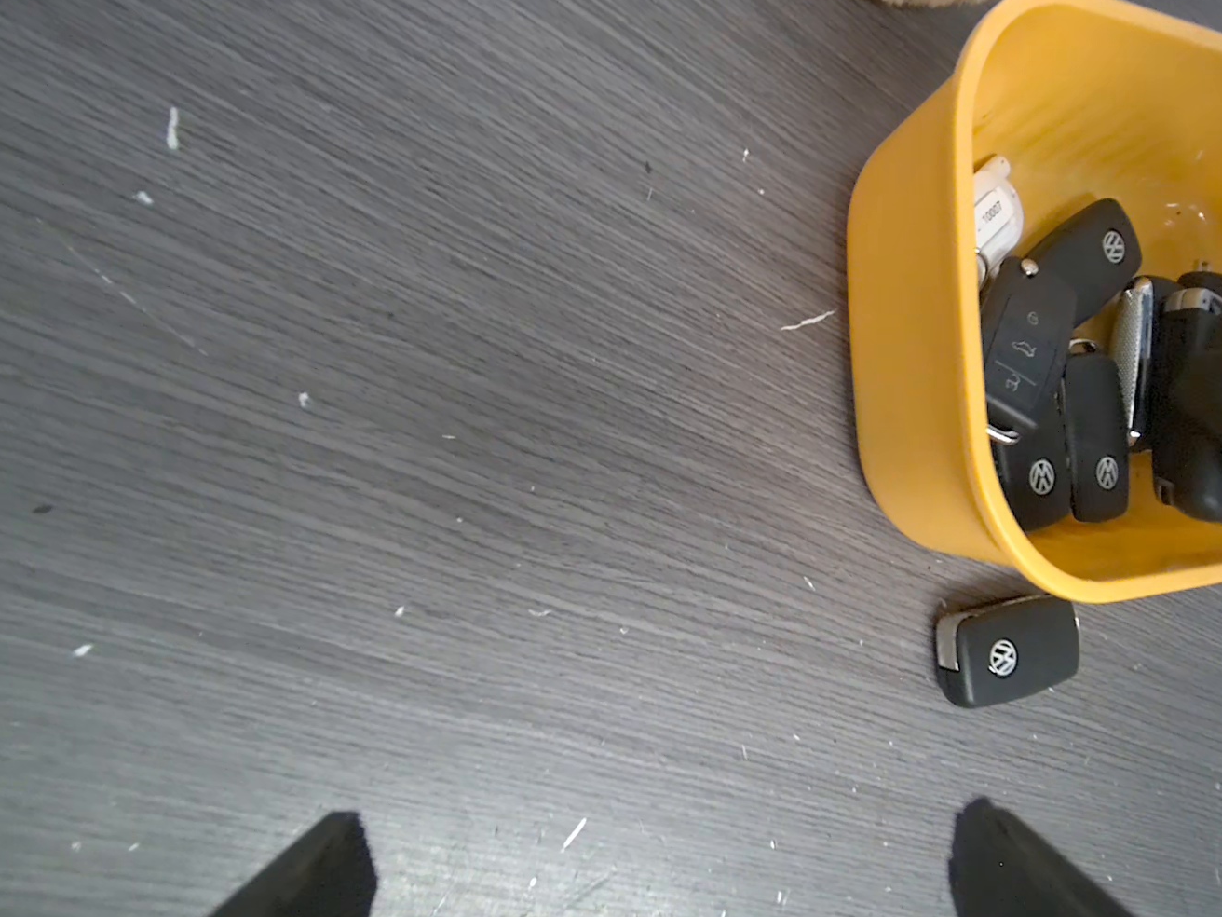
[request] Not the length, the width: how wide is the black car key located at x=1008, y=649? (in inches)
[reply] 1.4 inches or so.
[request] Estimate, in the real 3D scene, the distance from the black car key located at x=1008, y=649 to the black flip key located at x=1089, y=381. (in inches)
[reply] Roughly 4.1 inches.
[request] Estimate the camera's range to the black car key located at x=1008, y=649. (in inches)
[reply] The camera is 9.0 inches from the black car key located at x=1008, y=649.
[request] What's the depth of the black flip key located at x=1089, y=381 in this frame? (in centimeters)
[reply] The depth is 24.7 centimeters.
